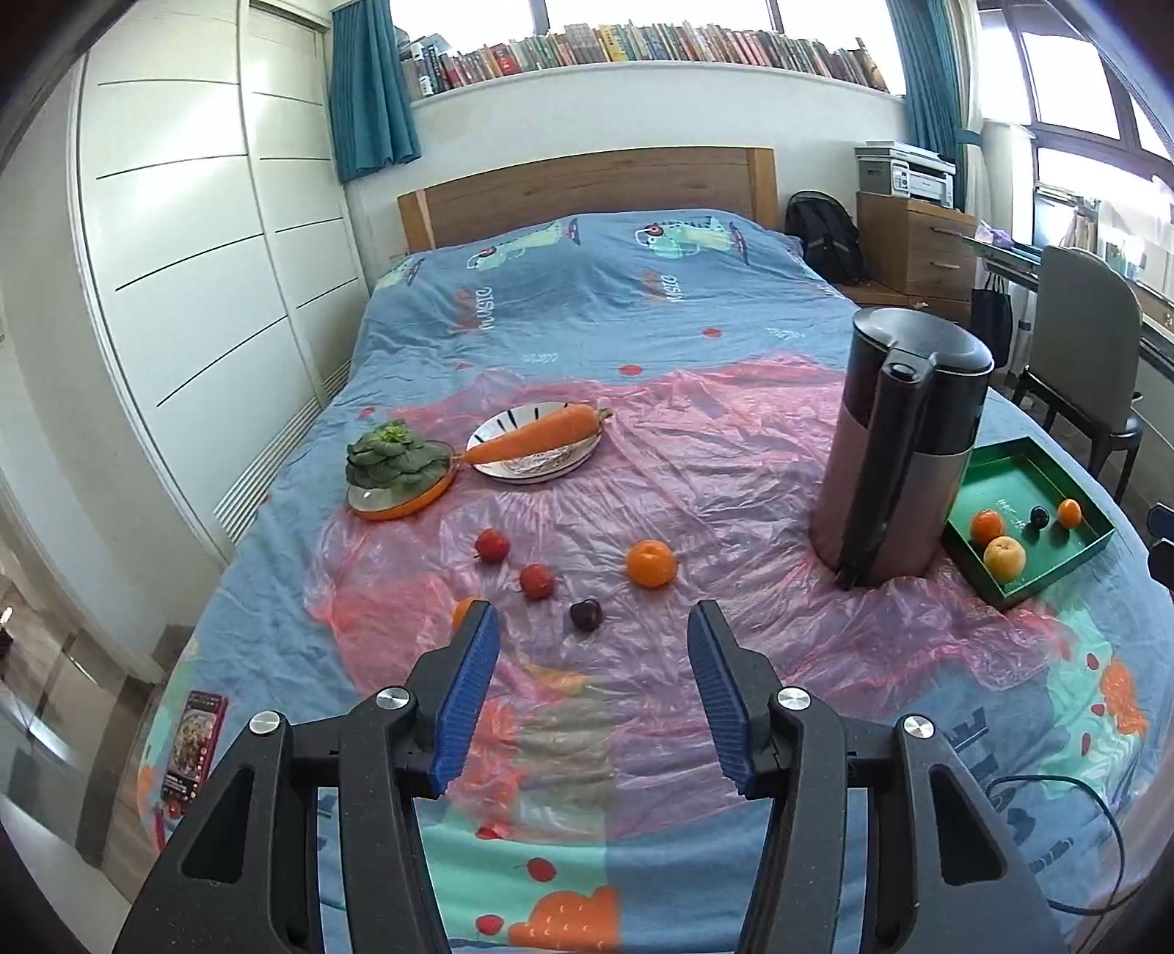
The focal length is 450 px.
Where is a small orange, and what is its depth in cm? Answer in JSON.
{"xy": [650, 561], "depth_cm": 40.9}
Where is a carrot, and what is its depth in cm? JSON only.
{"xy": [577, 422], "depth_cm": 60.2}
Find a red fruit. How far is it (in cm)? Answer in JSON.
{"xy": [491, 544], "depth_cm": 46.3}
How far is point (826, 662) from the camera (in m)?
0.316
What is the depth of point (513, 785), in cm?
28.2
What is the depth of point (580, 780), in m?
0.281
